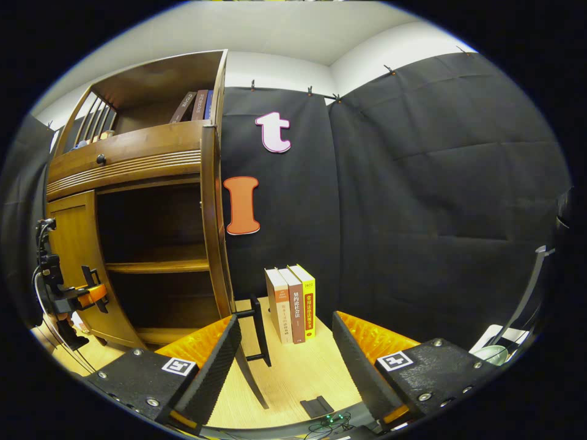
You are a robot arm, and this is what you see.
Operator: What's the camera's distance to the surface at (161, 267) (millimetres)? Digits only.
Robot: 375
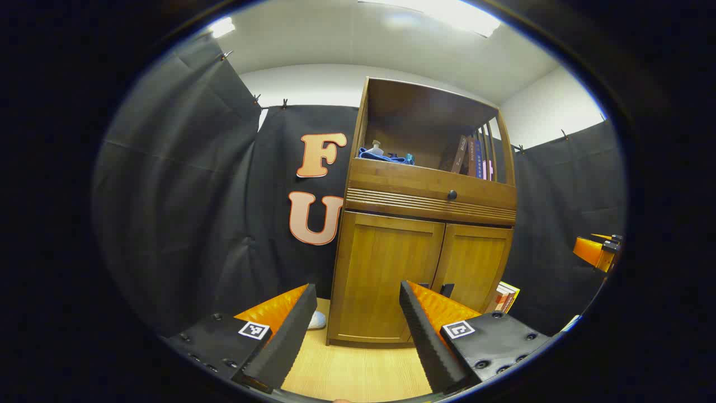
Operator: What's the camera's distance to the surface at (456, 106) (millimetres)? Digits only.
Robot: 598
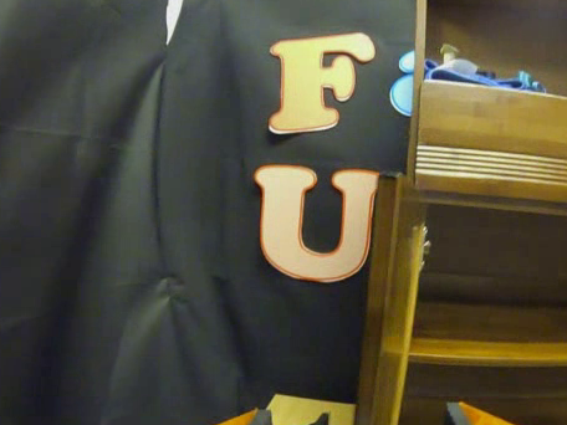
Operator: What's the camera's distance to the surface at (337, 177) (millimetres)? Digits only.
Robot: 936
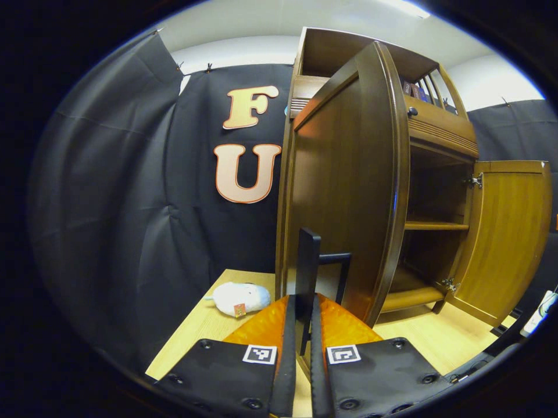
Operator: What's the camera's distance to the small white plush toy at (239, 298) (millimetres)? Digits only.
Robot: 483
